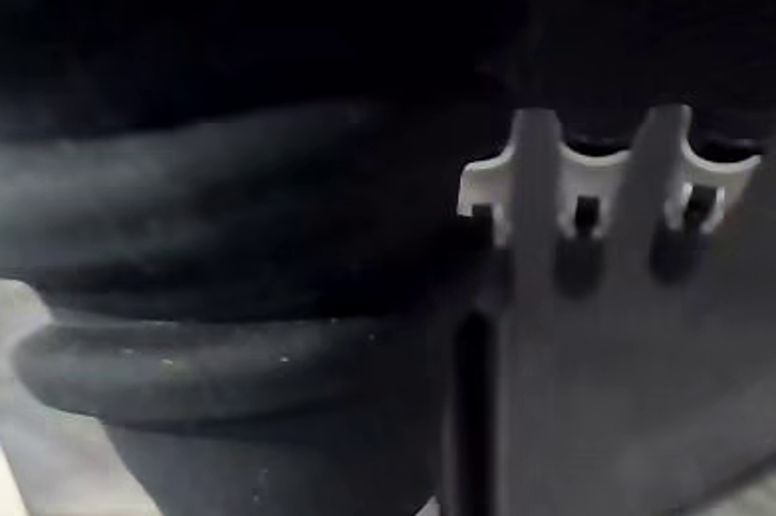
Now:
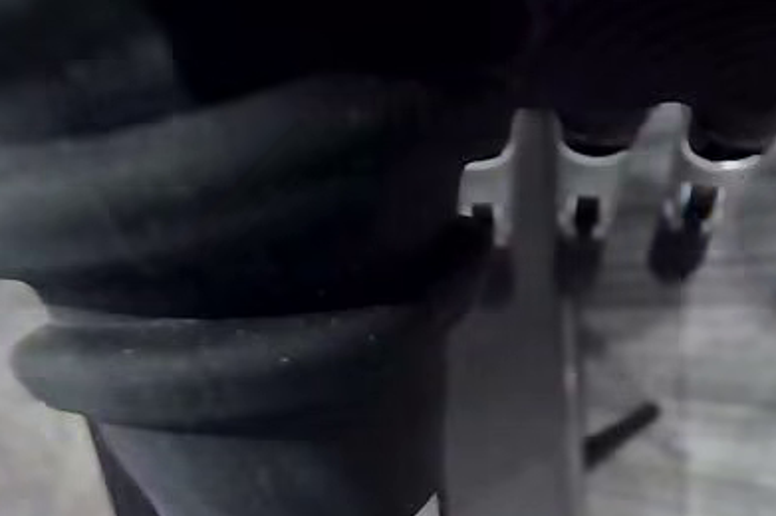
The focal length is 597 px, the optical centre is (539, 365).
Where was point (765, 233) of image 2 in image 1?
out of view
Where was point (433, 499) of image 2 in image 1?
on the gripper
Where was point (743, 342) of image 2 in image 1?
out of view
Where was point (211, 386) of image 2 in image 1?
on the gripper
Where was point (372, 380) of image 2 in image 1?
on the gripper
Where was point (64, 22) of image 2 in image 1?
on the gripper
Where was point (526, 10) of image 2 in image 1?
on the gripper
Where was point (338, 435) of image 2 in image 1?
on the gripper
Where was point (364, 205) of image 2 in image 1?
on the gripper
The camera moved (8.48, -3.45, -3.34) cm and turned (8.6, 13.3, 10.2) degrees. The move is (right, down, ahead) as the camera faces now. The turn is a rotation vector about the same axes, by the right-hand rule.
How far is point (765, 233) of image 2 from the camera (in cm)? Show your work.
In image 1: out of view, so can't triangulate
Depth by eye ≈ 63.9 cm
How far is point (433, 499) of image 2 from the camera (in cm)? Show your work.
In image 1: it moves with the camera, so can't triangulate
Depth by eye ≈ 8.1 cm
